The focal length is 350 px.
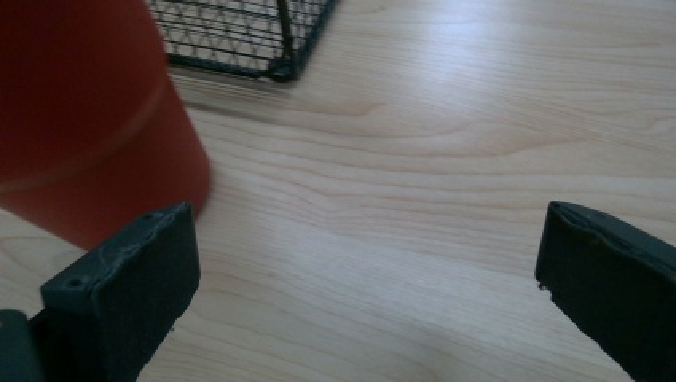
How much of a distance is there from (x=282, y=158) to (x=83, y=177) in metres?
0.092

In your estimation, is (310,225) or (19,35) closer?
(19,35)

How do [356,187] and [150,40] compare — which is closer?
[150,40]

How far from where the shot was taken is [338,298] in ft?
0.469

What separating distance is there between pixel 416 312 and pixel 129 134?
122 millimetres

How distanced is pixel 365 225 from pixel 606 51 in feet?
0.655

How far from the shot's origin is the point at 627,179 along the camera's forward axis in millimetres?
170

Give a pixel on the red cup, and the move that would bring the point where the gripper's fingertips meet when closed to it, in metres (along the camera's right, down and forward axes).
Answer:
[88, 120], offset (-0.077, -0.026, -0.018)

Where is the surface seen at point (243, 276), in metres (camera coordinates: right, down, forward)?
(-0.040, 0.037, 0.149)

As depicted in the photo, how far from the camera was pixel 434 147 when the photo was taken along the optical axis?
183 mm

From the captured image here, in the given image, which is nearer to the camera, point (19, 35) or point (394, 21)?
point (19, 35)

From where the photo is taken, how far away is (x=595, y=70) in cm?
21.1

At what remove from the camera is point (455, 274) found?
0.147 m

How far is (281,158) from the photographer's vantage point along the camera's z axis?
0.181 metres

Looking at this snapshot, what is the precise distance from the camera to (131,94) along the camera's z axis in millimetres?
102

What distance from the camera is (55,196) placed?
10.6 centimetres

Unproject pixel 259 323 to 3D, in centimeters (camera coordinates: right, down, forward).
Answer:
(-3.1, 5.3, 13.9)

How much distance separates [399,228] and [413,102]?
81mm
